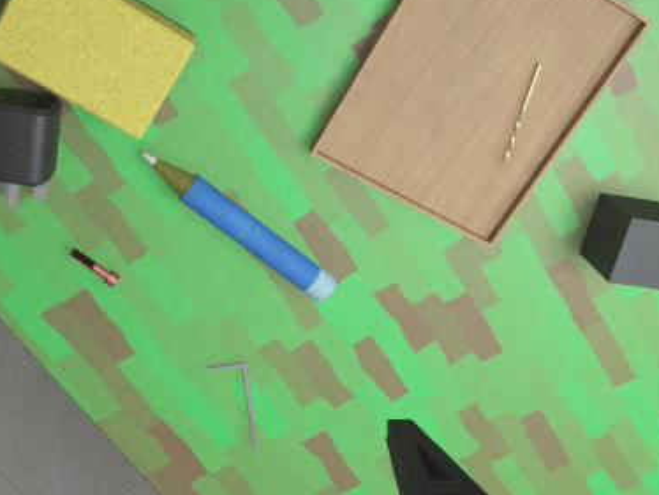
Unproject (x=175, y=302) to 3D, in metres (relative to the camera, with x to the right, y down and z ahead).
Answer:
(-0.096, 0.034, 0.490)

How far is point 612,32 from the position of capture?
453mm

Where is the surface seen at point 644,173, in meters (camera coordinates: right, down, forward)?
(0.185, -0.044, 0.495)

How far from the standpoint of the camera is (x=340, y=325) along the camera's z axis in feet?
1.68

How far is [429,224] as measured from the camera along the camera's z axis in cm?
49.1

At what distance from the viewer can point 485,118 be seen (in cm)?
46.4

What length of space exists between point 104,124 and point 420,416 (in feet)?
0.93

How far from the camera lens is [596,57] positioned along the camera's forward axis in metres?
0.46

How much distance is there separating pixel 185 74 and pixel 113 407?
226 mm

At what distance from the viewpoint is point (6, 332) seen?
1208 millimetres

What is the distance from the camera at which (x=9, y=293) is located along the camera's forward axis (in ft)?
1.55

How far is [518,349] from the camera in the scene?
0.54 meters
